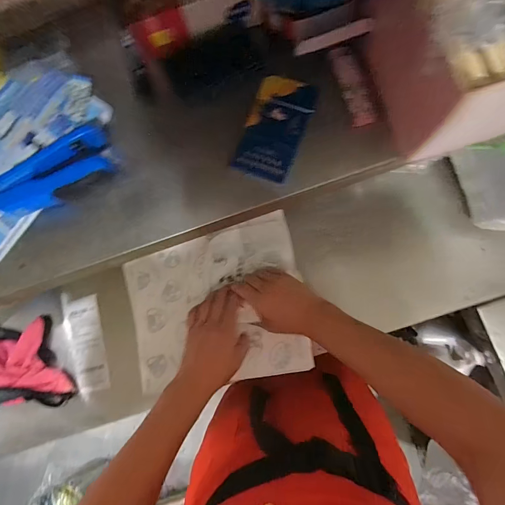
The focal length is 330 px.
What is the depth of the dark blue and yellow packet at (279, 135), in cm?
30.7
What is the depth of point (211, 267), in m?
0.531
